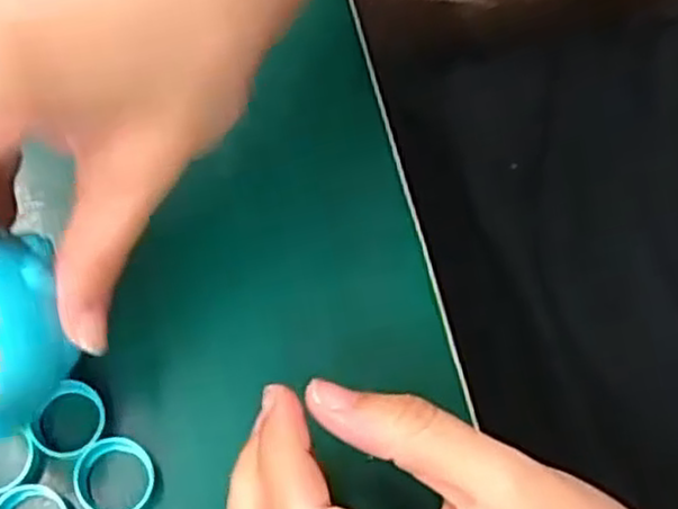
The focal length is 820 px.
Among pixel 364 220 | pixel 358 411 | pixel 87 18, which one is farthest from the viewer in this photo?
pixel 364 220

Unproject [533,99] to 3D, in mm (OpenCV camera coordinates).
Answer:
(95, -76, 458)

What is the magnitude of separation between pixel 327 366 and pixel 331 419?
72 millimetres

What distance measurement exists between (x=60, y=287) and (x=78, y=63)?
0.209ft

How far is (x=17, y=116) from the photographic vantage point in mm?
179

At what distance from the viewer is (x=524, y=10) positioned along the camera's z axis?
61.6cm

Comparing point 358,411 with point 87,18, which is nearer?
point 87,18

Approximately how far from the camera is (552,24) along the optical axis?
62.9 cm

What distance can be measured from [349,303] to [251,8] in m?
0.121

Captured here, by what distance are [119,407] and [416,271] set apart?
0.113m

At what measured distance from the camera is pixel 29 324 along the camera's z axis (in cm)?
21.1

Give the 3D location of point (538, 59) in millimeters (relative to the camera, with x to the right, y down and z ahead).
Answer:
(100, -100, 476)

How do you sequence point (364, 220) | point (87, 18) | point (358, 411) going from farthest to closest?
point (364, 220) > point (358, 411) > point (87, 18)

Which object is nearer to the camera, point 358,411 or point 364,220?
point 358,411

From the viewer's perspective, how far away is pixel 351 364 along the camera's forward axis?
0.294 metres

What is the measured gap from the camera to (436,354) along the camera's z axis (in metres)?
0.296

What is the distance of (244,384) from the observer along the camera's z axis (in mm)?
286

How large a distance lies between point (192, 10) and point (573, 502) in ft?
0.505

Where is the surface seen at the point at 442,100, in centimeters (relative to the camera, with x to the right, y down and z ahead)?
(5.2, -8.0, 47.5)

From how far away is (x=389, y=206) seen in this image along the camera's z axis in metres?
0.295

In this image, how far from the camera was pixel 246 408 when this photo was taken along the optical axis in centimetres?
28.5

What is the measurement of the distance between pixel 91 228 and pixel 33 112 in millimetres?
40
